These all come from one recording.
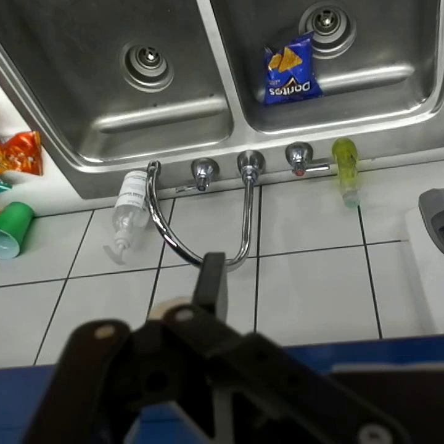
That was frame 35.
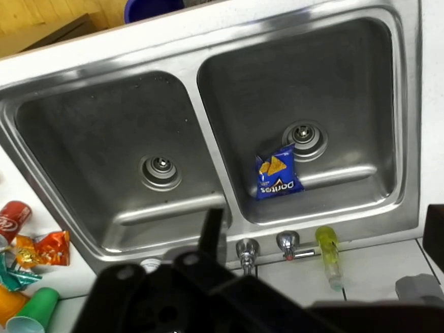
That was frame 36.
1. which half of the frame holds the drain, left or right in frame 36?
right
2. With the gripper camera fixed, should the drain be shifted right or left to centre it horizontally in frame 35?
right
